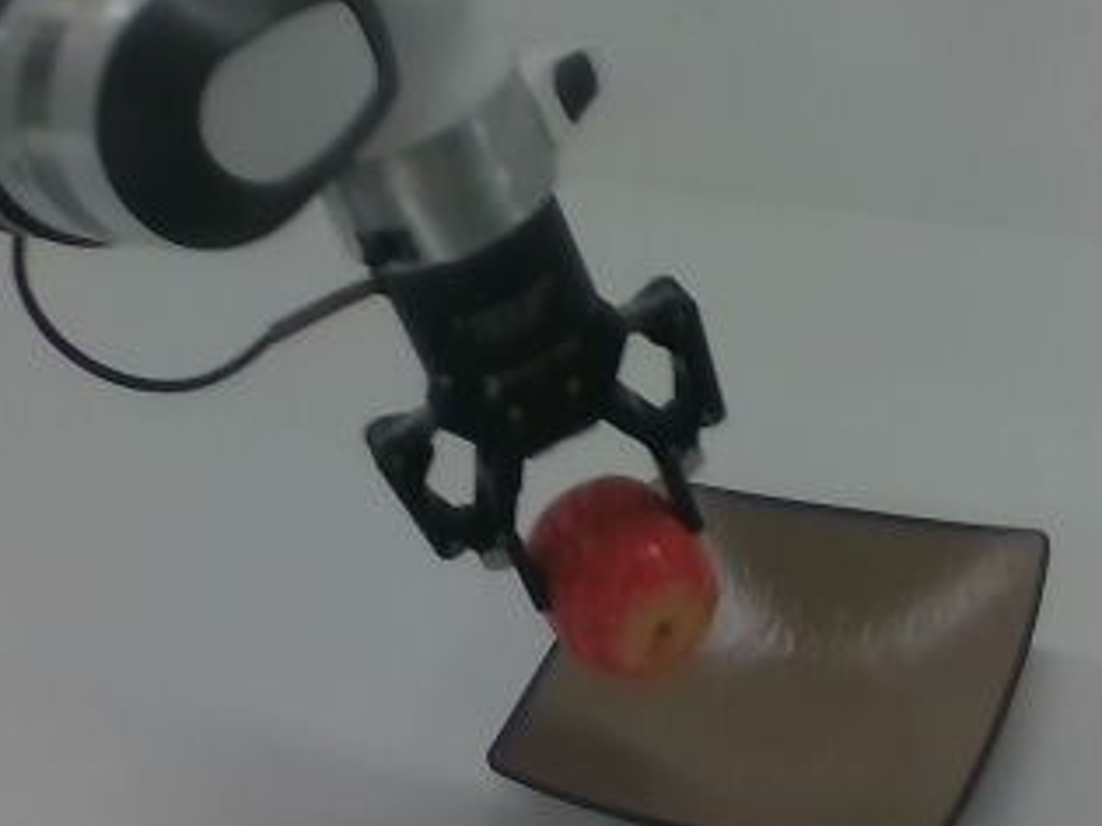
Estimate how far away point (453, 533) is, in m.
0.839
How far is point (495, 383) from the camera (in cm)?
82.0
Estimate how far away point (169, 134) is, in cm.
65.4
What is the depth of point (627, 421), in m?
0.837
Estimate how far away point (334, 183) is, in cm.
75.7
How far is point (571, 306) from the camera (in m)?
0.796
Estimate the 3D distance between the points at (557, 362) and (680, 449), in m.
0.068
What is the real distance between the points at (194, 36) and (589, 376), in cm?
23.7
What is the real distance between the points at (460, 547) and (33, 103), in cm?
26.6
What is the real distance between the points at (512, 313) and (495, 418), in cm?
6.1
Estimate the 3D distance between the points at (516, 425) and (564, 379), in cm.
2.6
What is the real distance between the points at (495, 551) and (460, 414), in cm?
6.7
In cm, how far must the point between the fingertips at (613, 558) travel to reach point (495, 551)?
5.6
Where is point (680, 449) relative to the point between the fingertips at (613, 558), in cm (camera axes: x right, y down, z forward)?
2.6, -4.7, -2.6
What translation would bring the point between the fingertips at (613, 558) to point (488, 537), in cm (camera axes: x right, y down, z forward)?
-5.1, -1.3, -3.6
